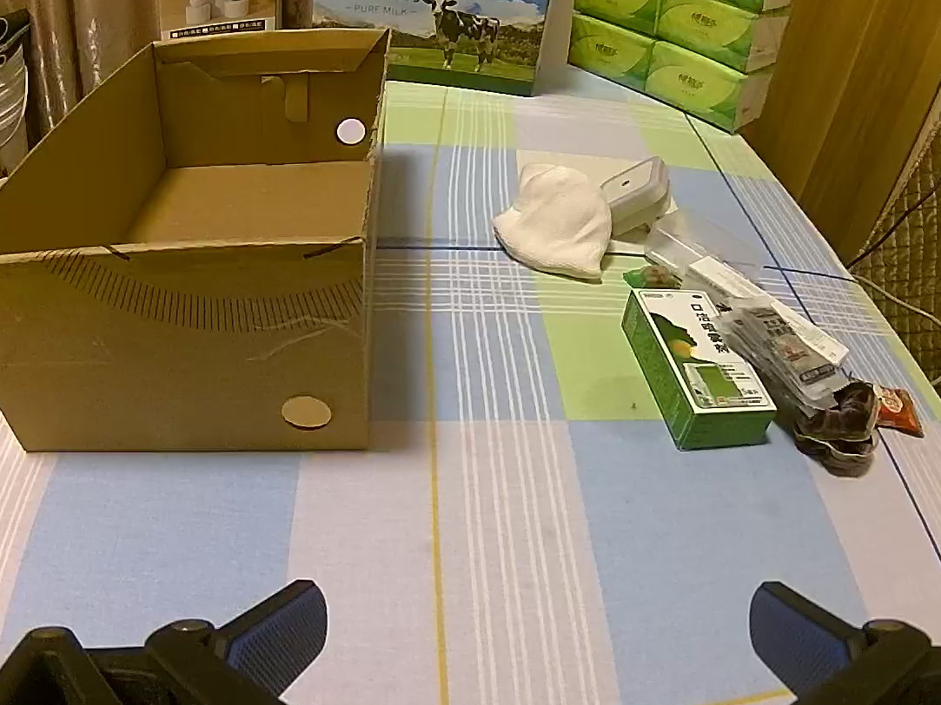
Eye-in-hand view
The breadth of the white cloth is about 3 inches.
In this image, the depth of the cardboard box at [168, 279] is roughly 9 inches.
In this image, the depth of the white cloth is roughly 18 inches.
